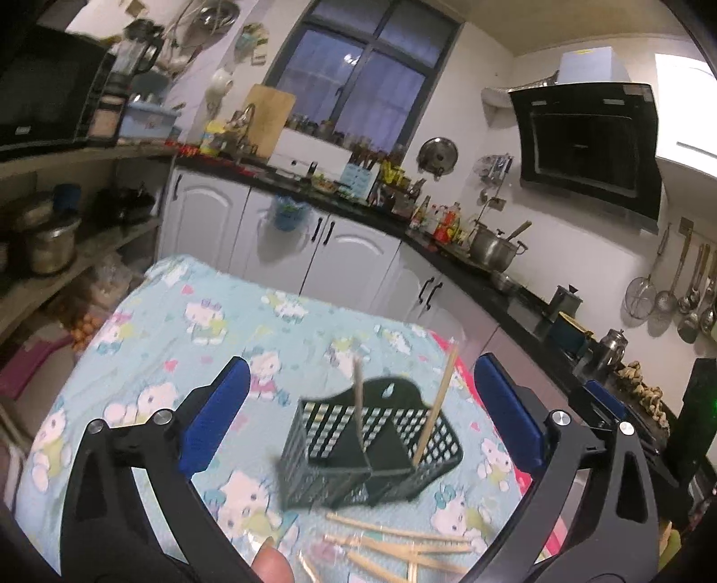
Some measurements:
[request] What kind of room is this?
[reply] A kitchen
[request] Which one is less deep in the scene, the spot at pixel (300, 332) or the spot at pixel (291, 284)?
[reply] The spot at pixel (300, 332)
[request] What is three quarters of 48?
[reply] 36
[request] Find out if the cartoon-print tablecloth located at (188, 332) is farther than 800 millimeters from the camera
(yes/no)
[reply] No
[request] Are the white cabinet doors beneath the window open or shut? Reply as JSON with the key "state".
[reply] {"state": "shut"}
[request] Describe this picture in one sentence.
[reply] A gripper with two blue-padded jaws is over a table in a kitchen, where a dark green plastic holder has two wooden sticks in it and more sticks lie in front.
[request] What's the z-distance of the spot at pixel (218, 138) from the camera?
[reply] Roughly 1379 millimeters
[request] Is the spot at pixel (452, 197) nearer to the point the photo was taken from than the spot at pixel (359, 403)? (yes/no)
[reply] No
